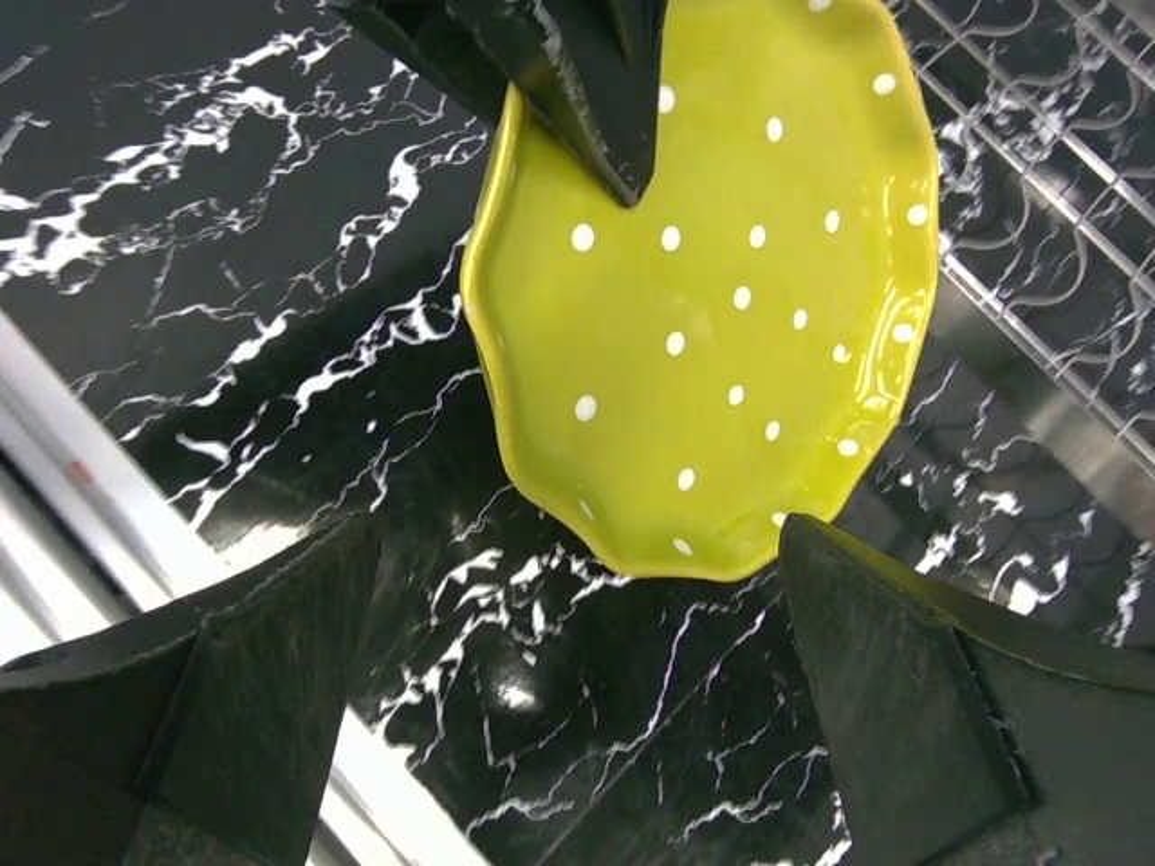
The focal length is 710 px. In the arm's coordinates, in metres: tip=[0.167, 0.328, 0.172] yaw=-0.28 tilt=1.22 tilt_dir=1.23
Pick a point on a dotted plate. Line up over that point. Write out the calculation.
Dotted plate: at (699, 352)
Where the gripper would land: (522, 613)
Offset right in the image ≈ 0.046 m
Offset up in the image ≈ 0.071 m
Image right, in the arm's axes = (cos(yaw), sin(yaw)) = (cos(-0.28), sin(-0.28)) = (0.961, -0.276)
Image up, in the arm's axes = (-sin(yaw), cos(yaw)) = (0.276, 0.961)
Move = offset right × image right + offset up × image up = 0.046 × (0.961, -0.276) + 0.071 × (0.276, 0.961) = (0.064, 0.056) m
New position = tip + move = (0.167, 0.328) + (0.064, 0.056) = (0.231, 0.384) m
Distance to move = √(0.064² + 0.056²) = 0.085 m
Already lined up (within 0.02 m)? 0.085 ≥ 0.02, so no
